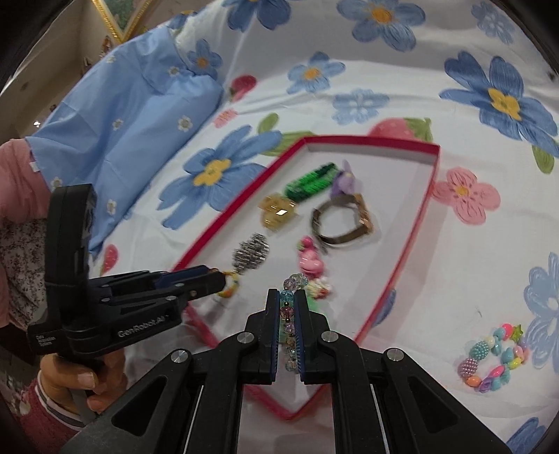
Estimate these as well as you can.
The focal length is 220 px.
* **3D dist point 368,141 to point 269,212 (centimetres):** 16.0
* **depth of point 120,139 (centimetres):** 48.6
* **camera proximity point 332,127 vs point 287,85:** point 332,127
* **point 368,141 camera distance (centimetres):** 24.6
